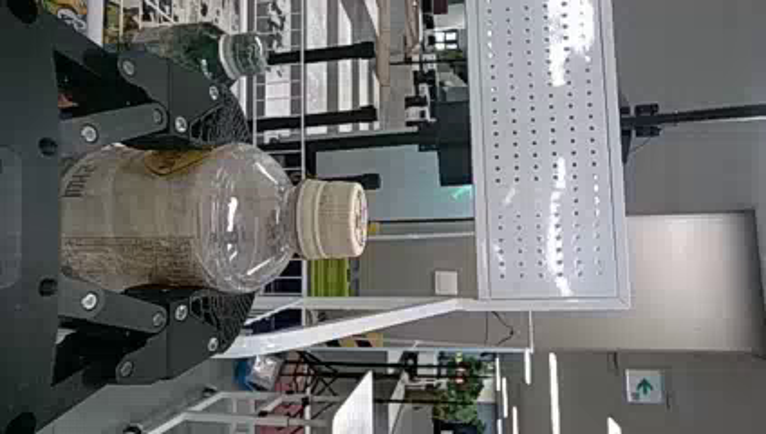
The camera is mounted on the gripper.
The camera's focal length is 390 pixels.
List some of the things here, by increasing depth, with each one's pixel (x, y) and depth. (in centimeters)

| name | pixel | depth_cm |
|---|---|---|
| white perforated metal panel | [550, 212] | 51.7 |
| green exit sign | [642, 386] | 270.4 |

